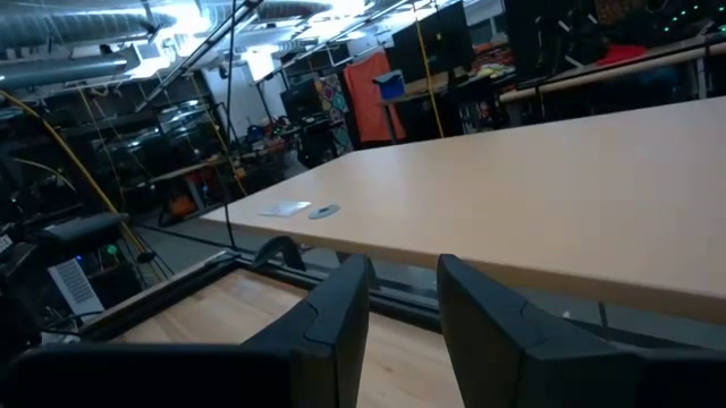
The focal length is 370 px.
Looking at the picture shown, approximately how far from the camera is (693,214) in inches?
14.35

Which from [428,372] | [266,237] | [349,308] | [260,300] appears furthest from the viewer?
[266,237]

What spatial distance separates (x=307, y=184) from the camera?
4.063 feet

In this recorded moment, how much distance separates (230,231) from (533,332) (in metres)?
1.06

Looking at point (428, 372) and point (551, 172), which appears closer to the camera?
point (428, 372)

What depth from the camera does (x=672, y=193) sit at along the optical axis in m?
0.42

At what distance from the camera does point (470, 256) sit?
426mm

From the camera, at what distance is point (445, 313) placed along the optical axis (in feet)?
0.32

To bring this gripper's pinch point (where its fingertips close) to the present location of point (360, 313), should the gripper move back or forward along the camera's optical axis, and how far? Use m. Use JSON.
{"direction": "back", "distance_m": 0.020}

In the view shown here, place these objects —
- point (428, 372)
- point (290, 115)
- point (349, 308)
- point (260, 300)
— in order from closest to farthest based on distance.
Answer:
point (349, 308) < point (428, 372) < point (260, 300) < point (290, 115)

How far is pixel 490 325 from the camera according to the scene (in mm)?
71

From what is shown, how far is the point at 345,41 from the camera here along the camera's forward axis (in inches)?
221.73

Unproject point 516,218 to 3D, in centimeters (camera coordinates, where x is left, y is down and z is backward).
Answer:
(-20.1, 1.7, -48.4)

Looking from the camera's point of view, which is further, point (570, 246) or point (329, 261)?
point (329, 261)

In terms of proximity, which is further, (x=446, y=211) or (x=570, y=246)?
(x=446, y=211)

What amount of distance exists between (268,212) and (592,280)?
0.83 m

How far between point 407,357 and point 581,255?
198mm

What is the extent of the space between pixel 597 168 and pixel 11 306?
3.071 ft

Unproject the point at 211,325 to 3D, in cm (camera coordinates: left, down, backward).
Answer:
(22.8, 18.0, -54.7)

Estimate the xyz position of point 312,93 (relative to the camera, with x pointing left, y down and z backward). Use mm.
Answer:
(756, -1647, -5398)

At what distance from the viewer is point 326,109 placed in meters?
5.38

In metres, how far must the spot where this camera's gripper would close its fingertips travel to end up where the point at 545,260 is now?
0.32

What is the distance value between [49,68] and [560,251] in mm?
6083

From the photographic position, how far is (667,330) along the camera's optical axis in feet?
0.96

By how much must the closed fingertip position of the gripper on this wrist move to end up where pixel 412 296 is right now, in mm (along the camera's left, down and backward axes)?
(-47, 90, -329)

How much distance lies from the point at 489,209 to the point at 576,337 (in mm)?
505

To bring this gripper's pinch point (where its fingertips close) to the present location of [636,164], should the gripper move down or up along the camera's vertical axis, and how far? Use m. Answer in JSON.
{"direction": "up", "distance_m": 0.077}
